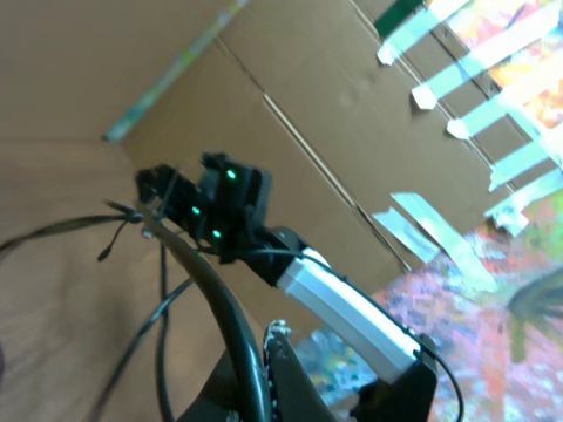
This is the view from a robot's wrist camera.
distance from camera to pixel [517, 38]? 33.6 inches
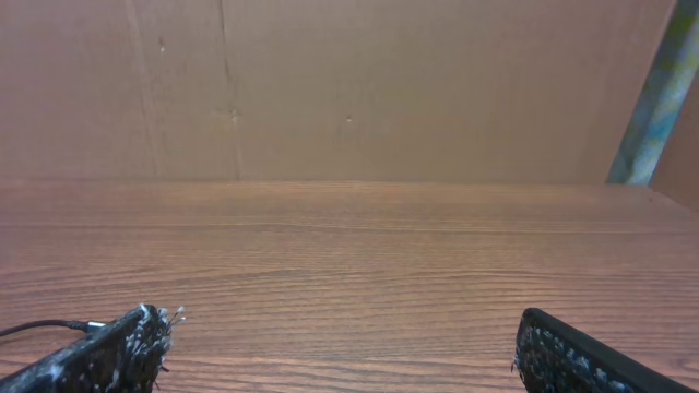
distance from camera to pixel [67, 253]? 16.8 inches
